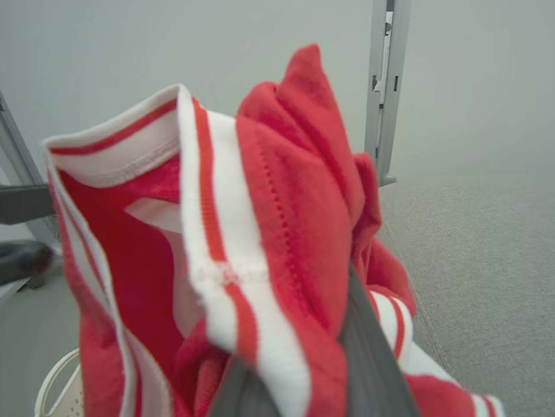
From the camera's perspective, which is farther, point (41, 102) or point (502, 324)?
point (41, 102)

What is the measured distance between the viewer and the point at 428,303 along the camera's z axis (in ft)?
0.932

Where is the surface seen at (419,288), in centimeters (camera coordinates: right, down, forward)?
(15.9, 9.0, 30.4)

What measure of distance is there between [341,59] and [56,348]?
3.131 feet

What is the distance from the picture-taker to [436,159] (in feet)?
2.493

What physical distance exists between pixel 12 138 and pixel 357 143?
938 millimetres

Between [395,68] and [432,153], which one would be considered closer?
[395,68]

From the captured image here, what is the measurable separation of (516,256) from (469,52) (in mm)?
574

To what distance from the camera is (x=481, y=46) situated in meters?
0.614

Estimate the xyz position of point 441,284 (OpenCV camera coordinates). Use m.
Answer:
(0.179, 0.082, 0.293)

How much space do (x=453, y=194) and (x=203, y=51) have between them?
62.7 cm

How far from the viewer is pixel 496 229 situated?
1.090 feet

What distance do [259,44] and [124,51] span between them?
12.74 inches

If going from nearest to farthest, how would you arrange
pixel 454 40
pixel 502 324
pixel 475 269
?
pixel 502 324 → pixel 475 269 → pixel 454 40

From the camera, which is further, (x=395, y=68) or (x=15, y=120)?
(x=15, y=120)

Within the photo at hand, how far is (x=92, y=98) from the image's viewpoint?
0.754 meters

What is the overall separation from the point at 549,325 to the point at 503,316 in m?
0.035

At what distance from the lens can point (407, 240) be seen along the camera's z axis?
369 mm

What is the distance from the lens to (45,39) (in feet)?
2.267

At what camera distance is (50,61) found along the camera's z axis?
0.715 meters

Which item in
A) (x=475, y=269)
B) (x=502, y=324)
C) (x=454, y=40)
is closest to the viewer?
(x=502, y=324)

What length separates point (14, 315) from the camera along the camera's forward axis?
2.596 feet

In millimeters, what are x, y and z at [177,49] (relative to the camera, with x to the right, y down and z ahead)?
(-235, -376, 684)
